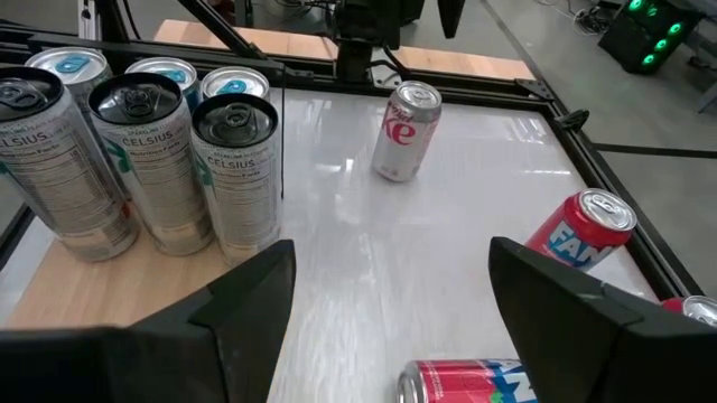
**Measured against the red can near (x=586, y=230), does the silver can near (x=411, y=115) sit left or right in the frame?**
left

**Looking at this image, is the silver can near (x=411, y=115) narrow enough for a gripper whose fingers open to 14 cm? Return a boolean.**
True

**The camera is staying still. Which way should the silver-topped can near (x=173, y=67) move so it's centred from side to side in the photo?**
right

